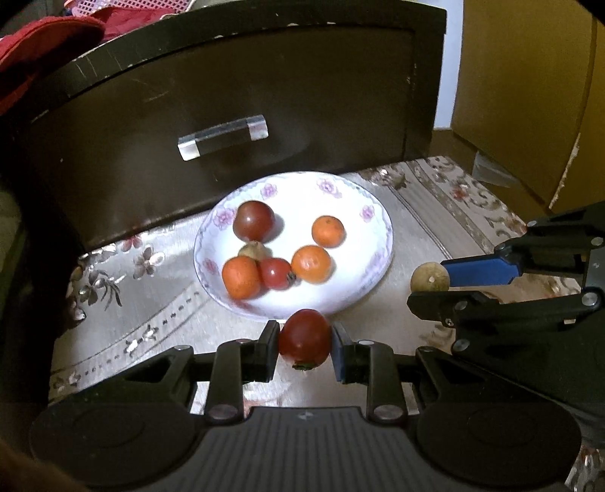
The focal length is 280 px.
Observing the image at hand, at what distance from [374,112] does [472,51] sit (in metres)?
0.66

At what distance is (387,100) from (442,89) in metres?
0.63

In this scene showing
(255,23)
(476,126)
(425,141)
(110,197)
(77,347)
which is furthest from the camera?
(476,126)

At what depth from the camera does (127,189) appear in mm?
261

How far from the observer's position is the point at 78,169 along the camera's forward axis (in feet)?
0.71

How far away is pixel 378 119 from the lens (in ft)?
0.97

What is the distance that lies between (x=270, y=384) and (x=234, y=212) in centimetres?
17.8

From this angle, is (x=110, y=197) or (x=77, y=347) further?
(x=110, y=197)

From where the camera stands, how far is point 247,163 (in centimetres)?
29.4

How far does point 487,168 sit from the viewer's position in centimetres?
69.2

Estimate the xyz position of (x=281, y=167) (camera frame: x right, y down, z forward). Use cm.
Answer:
(-2.6, -11.0, 31.1)

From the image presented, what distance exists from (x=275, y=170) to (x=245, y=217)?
90 millimetres

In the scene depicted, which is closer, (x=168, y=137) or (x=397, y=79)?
(x=168, y=137)

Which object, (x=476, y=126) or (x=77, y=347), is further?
(x=476, y=126)

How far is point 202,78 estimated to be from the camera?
0.684ft

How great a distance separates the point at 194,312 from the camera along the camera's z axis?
239 mm

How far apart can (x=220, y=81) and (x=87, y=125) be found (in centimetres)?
14.2

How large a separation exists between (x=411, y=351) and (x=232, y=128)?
25.3 cm

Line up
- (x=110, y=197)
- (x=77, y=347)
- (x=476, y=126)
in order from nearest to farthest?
1. (x=77, y=347)
2. (x=110, y=197)
3. (x=476, y=126)

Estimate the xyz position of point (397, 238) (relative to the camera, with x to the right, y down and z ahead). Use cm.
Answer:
(9.4, -2.4, 27.3)

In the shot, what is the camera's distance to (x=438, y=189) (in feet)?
1.04

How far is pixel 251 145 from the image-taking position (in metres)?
0.28

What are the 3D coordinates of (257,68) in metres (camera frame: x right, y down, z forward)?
(-0.044, -0.183, 0.218)
